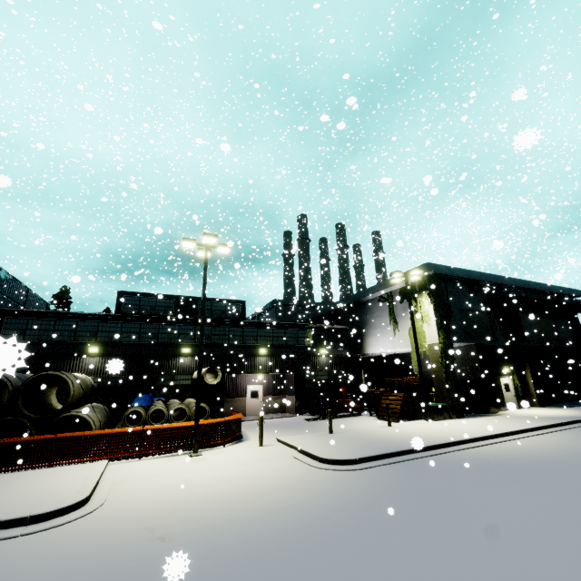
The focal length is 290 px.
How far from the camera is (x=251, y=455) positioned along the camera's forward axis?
40.1ft

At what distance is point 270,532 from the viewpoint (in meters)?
6.25

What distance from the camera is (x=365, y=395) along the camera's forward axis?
92.3 ft

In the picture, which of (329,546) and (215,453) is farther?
(215,453)

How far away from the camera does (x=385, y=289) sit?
81.5 ft

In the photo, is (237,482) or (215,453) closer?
(237,482)

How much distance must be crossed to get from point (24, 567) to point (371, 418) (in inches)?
776

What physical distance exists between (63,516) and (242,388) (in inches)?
716

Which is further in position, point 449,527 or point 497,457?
point 497,457

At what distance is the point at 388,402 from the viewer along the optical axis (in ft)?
67.3

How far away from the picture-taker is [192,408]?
53.3 ft

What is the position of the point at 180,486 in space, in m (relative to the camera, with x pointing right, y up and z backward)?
(-3.50, -6.20, -9.21)

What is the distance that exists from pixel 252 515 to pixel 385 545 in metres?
3.15

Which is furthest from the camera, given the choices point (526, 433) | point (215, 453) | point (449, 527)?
point (526, 433)

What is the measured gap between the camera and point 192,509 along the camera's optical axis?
7488 millimetres

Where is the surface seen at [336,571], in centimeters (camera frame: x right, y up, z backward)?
(78, -477, -493)

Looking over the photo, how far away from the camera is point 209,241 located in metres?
14.7

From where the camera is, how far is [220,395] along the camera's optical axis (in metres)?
22.3

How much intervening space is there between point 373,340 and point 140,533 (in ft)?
76.8

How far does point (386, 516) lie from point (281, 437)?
8811mm

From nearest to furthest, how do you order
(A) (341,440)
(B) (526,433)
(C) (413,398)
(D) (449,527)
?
1. (D) (449,527)
2. (A) (341,440)
3. (B) (526,433)
4. (C) (413,398)

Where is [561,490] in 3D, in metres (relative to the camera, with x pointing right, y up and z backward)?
(7.37, -5.45, -7.90)

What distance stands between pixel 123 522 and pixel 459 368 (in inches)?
949
